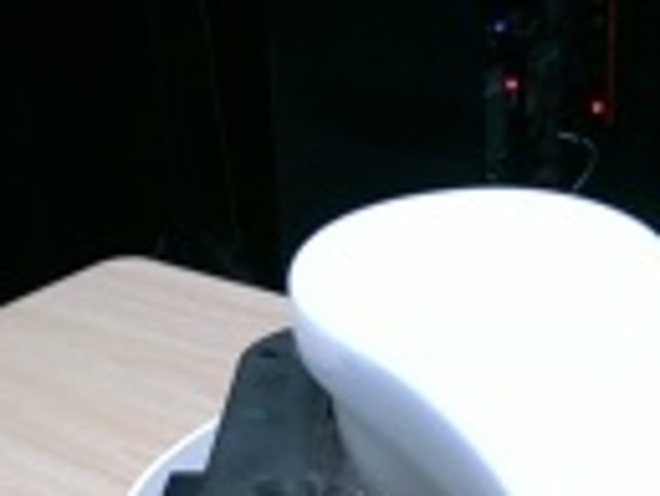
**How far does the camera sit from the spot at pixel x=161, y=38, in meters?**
1.601 m

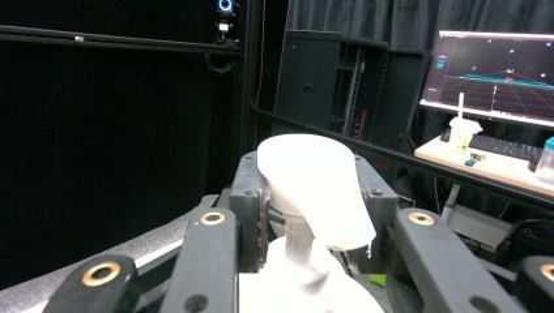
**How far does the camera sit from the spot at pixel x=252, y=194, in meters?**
0.078 m

